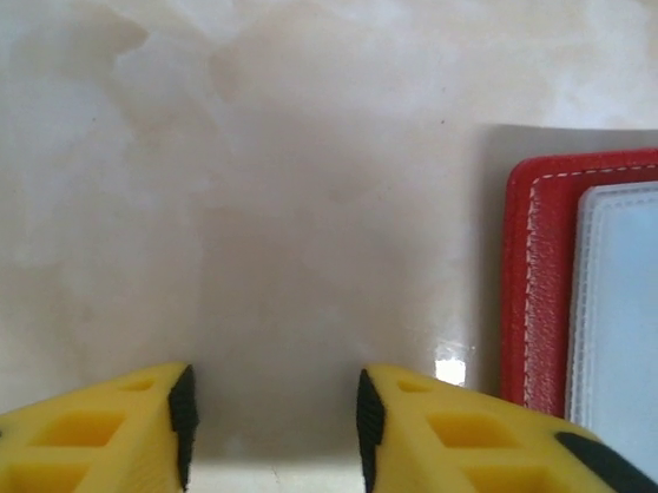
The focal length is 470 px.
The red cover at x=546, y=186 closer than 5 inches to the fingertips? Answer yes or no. yes
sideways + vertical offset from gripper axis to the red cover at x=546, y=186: right by 1.9 inches, then up by 1.6 inches
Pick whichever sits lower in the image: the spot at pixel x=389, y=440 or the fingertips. the spot at pixel x=389, y=440
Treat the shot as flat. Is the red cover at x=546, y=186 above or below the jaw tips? above
